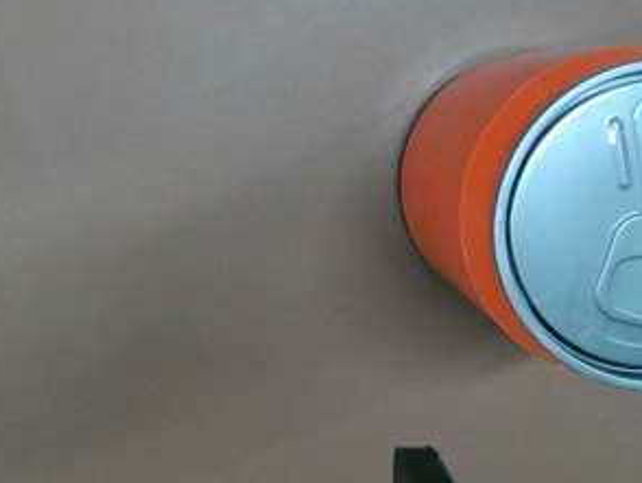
Give a pixel on an orange can, and its distance along the optical axis in mm. column 612, row 217, 438 millimetres
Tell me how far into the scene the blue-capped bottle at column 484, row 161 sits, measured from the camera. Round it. No blue-capped bottle visible.
Can you tell how far the point at column 461, row 372 is from the camera? A rough figure will do. About 664 millimetres.
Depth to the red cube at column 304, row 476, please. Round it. Can't see any red cube.
